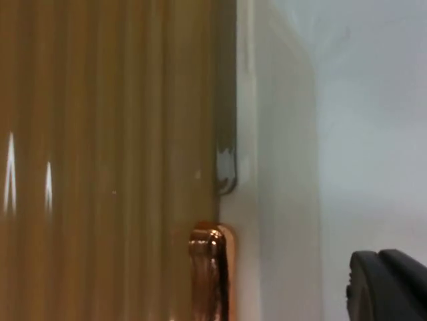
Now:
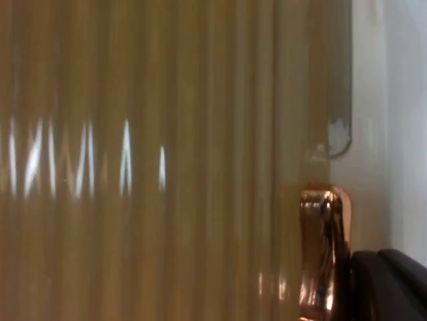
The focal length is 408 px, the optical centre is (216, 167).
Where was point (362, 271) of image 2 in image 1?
on the gripper
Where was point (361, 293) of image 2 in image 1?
on the gripper
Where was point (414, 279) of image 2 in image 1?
on the gripper
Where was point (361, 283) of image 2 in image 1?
on the gripper
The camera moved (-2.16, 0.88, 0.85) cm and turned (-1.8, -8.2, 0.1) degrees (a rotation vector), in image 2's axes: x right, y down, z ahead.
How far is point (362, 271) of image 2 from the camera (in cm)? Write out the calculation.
Match in image 1: it moves with the camera, so can't triangulate
Depth ≈ 10.7 cm
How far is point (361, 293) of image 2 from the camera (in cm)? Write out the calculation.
Match in image 1: it moves with the camera, so can't triangulate
Depth ≈ 10.7 cm
